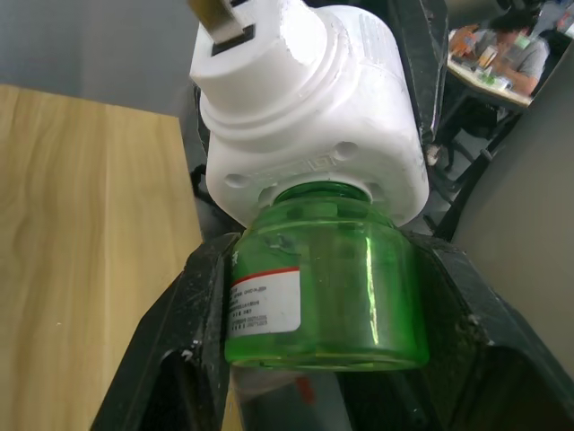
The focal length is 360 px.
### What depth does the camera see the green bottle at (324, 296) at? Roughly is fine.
Maybe 7 centimetres.

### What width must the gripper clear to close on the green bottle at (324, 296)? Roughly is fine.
Probably around 4 centimetres.

